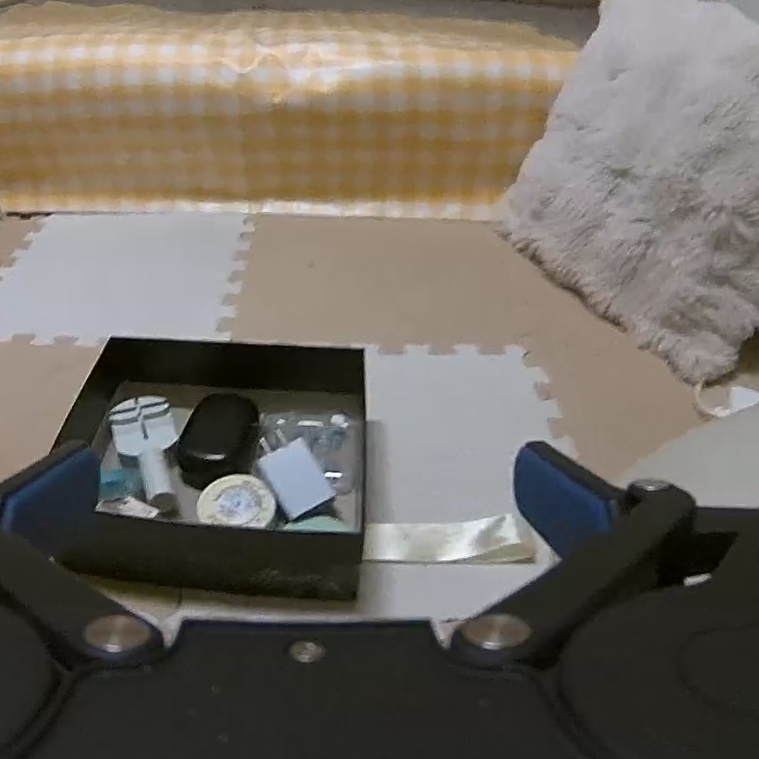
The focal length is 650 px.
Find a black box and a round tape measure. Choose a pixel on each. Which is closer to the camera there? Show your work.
Black box: pixel (165, 552), depth ≈ 34.7 cm
Round tape measure: pixel (233, 502), depth ≈ 40.9 cm
Comparison: 34.7 < 40.9
Closer: black box
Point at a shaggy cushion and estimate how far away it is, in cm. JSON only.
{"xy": [672, 183], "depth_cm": 54.3}
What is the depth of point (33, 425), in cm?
49.3
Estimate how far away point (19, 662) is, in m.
0.047
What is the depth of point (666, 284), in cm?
56.0
